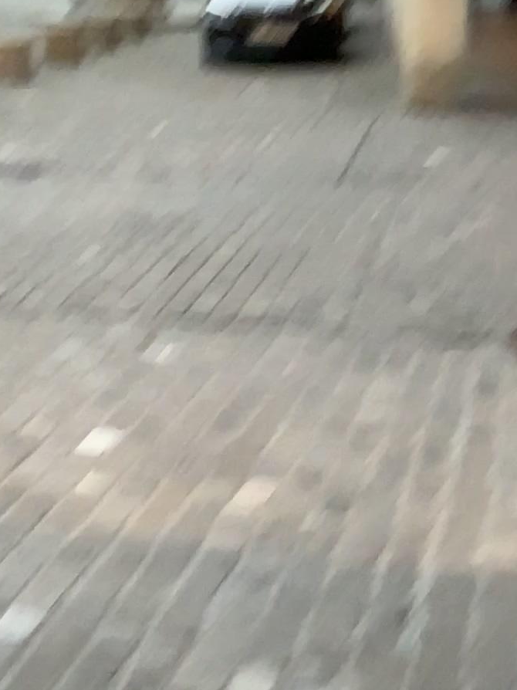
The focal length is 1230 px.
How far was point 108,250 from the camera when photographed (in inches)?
191

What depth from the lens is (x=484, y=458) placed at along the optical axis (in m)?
3.34

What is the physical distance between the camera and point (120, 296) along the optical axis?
4.50 metres

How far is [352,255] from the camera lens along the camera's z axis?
483 cm

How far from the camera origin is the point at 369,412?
3.63m

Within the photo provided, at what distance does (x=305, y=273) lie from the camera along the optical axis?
15.4ft

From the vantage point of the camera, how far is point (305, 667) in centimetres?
235

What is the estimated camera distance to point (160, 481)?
318cm

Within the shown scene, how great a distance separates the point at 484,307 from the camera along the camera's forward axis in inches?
175
